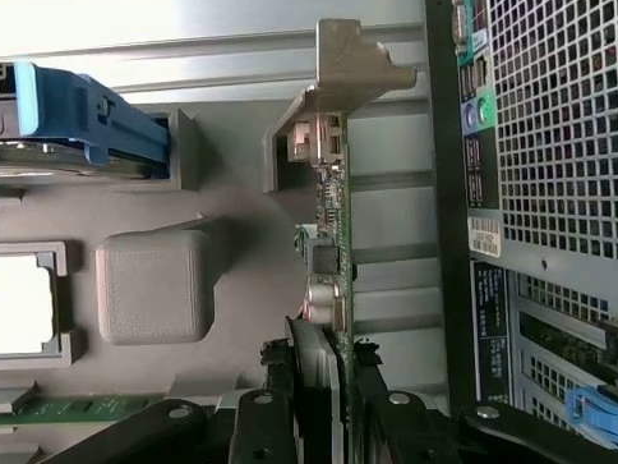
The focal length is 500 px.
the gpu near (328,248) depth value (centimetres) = 14.8
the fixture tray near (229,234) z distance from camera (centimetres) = 26.9
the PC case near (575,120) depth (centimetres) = 16.3
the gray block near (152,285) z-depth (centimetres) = 12.9
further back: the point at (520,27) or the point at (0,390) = point at (0,390)
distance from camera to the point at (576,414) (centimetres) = 16.1
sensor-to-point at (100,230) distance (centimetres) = 26.5
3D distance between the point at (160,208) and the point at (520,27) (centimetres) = 18.9
